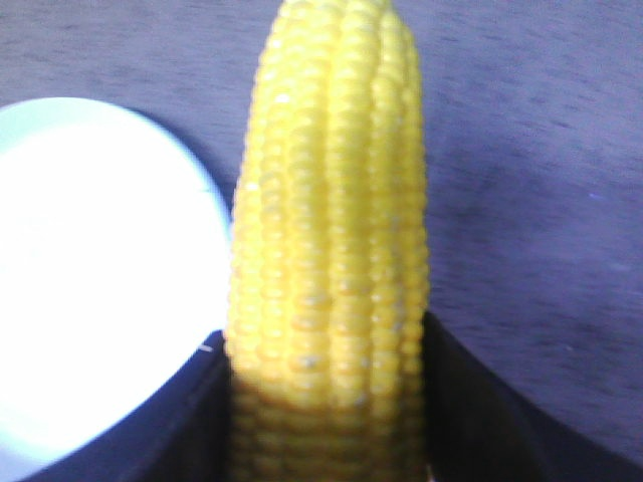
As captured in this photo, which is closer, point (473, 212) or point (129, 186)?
point (473, 212)

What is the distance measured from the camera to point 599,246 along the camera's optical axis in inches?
8.69

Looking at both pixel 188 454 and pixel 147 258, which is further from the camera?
pixel 147 258

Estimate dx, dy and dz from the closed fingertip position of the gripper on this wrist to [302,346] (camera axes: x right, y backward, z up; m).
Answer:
(-0.006, 0.030, 0.011)

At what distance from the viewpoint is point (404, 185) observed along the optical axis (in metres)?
0.099

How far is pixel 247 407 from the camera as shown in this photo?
80 mm

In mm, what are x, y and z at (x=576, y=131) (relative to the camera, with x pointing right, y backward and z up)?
(119, -231, 46)

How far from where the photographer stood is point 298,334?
0.286ft

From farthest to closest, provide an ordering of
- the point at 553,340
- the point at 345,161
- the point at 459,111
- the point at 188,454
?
the point at 459,111 → the point at 553,340 → the point at 345,161 → the point at 188,454

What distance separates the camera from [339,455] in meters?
0.084

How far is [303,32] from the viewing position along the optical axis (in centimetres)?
10.2

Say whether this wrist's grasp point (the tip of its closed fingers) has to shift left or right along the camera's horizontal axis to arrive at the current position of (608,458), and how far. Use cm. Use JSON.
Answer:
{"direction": "right", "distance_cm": 3.5}

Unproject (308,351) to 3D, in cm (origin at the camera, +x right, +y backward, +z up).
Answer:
(-0.2, -8.6, -2.1)

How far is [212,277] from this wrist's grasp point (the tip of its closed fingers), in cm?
13.4

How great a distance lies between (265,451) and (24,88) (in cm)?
28.5

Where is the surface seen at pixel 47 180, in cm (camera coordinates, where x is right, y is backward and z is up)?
(-14.3, -26.3, 2.6)

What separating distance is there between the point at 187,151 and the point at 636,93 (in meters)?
0.218

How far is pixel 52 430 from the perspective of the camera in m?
0.241

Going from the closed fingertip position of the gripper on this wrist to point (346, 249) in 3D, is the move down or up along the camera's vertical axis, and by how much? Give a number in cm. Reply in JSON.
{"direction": "up", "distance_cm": 2.8}

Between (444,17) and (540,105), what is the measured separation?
0.065m

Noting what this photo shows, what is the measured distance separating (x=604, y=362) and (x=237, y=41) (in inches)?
9.19

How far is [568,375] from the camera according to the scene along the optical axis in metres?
0.213

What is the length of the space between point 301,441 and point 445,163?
0.587ft

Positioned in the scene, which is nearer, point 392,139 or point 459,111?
point 392,139

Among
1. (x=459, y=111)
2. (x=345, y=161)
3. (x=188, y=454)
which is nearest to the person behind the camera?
(x=188, y=454)

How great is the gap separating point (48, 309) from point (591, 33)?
299mm

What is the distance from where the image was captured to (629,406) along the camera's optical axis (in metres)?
0.208
